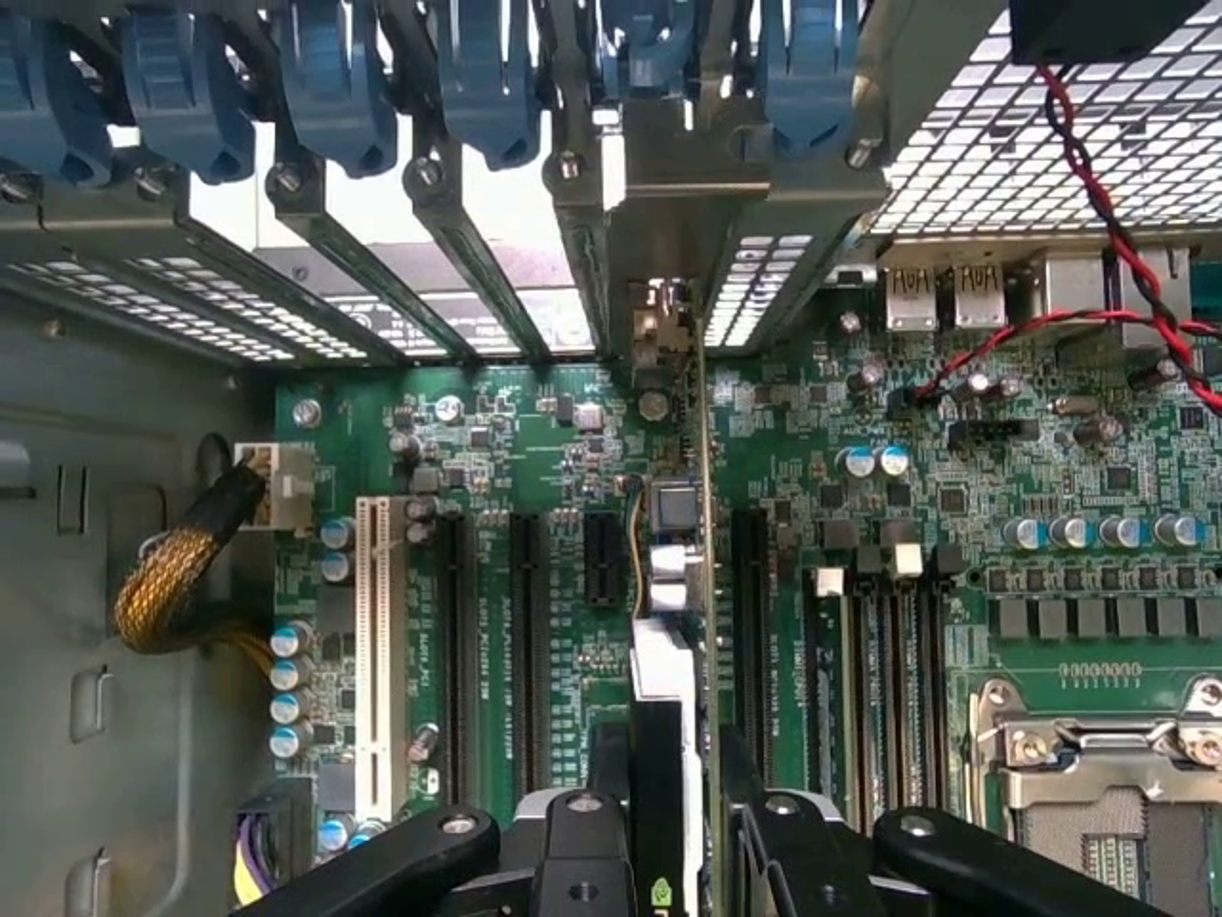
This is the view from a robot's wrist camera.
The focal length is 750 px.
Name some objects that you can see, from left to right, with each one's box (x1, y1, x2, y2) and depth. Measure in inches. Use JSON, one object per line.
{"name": "blue plastic clip", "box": [0, 11, 113, 187], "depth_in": 3.8}
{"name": "blue plastic clip", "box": [122, 10, 254, 185], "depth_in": 3.7}
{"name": "blue plastic clip", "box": [277, 0, 397, 178], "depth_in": 3.7}
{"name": "green motherboard", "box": [277, 302, 1222, 913], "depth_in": 8.1}
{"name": "white expansion slot", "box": [355, 497, 409, 821], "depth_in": 8.0}
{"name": "blue plastic clip", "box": [435, 0, 540, 170], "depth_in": 3.7}
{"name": "black memory slot", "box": [435, 516, 479, 804], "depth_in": 8.4}
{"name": "black memory slot", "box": [510, 514, 550, 797], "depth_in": 8.3}
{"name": "blue plastic clip", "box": [600, 0, 695, 101], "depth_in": 3.8}
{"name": "black memory slot", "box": [731, 510, 773, 785], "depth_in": 8.1}
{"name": "blue plastic clip", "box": [758, 0, 859, 159], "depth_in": 3.6}
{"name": "black memory slot", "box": [802, 571, 844, 799], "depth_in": 8.2}
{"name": "black memory slot", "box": [842, 594, 874, 831], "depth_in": 8.1}
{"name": "black memory slot", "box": [878, 590, 918, 808], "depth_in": 8.1}
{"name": "red and black wire", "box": [916, 65, 1222, 415], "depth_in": 3.8}
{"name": "black memory slot", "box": [916, 581, 951, 808], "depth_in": 8.0}

